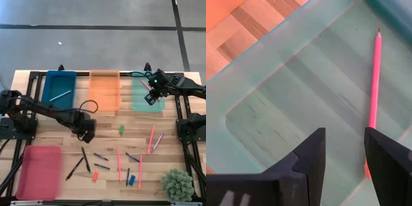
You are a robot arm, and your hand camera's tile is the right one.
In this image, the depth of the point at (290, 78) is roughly 23.2 cm.
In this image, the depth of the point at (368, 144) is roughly 9.5 cm.
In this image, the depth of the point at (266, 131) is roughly 22.3 cm.
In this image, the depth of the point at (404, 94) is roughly 23.2 cm.
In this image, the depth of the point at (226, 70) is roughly 16.5 cm.
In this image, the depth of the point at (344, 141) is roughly 22.3 cm.
